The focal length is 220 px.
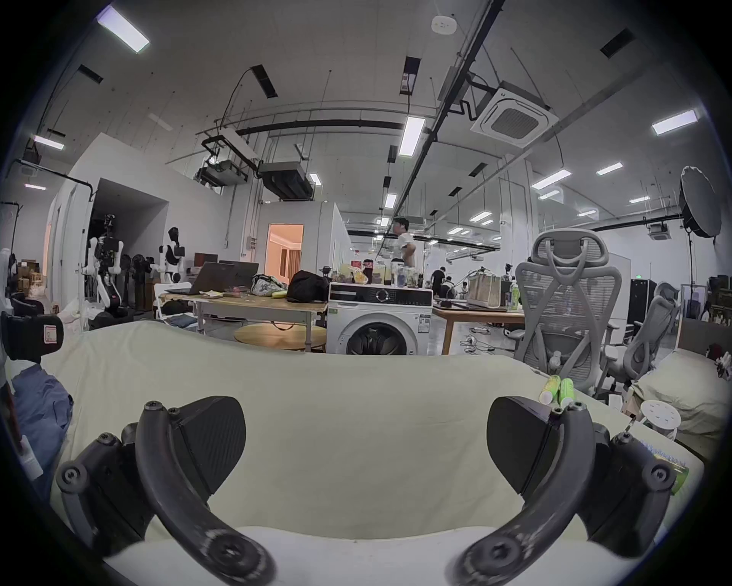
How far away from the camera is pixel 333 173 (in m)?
7.135

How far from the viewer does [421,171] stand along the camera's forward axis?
6921 mm

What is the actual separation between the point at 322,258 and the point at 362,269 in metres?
4.793

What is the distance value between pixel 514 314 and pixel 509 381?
0.722 m

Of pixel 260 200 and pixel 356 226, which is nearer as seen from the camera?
pixel 260 200

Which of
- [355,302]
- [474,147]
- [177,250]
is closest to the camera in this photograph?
[355,302]

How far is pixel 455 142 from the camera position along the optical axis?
16.667ft

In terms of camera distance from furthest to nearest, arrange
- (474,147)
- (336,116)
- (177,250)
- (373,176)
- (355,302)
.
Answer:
(373,176) > (474,147) > (336,116) > (177,250) > (355,302)

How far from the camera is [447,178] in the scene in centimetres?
713.4

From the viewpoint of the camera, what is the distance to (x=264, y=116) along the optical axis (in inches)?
143.30

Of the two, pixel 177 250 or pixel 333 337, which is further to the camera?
pixel 177 250

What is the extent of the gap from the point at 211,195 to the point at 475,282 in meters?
6.309

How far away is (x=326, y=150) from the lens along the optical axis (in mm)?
5888

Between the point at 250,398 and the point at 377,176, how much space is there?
817.2 centimetres

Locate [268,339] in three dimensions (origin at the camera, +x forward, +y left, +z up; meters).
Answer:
(1.350, 0.658, -0.312)

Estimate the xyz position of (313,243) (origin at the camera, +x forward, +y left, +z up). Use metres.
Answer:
(6.007, 1.494, 1.432)

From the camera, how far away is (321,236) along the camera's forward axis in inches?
237.17

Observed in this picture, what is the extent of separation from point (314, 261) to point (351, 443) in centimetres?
601.1

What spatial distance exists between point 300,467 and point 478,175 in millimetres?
8949

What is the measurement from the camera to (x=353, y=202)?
7.681 meters

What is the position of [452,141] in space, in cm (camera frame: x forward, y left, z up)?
(503.5, -253.5, 444.2)

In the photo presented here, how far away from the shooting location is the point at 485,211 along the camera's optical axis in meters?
6.354

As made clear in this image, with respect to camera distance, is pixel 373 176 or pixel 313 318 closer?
pixel 313 318
